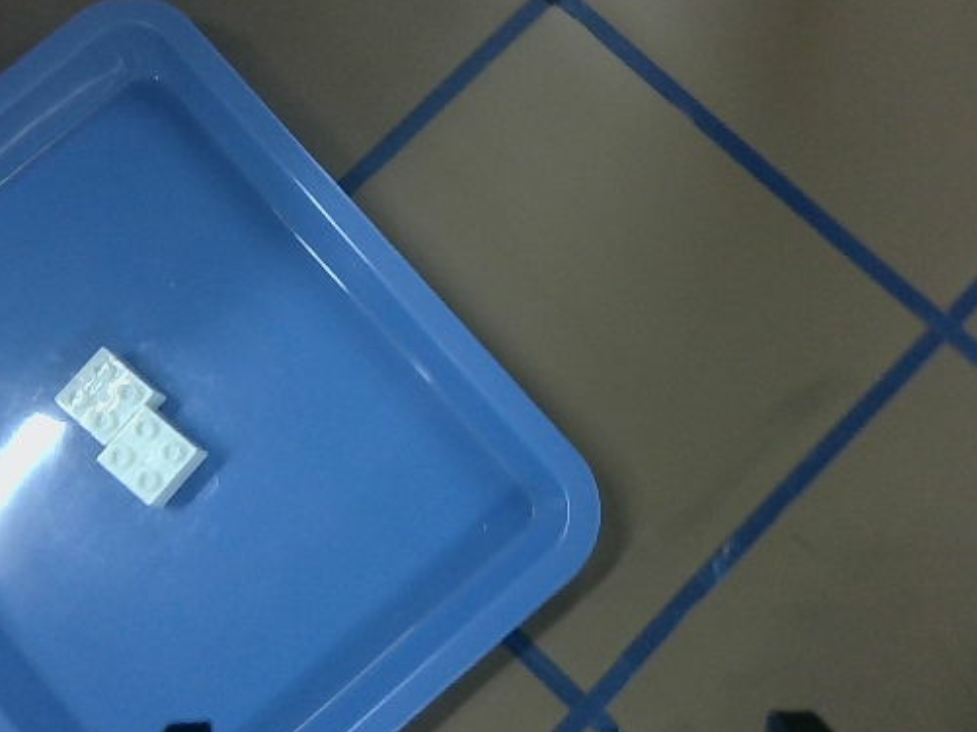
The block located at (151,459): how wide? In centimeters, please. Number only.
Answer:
3.5
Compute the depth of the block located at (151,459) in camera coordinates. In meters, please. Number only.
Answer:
0.395
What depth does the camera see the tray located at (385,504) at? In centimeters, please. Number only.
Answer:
40.8
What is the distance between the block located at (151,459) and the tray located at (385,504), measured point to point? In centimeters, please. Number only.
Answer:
10.4
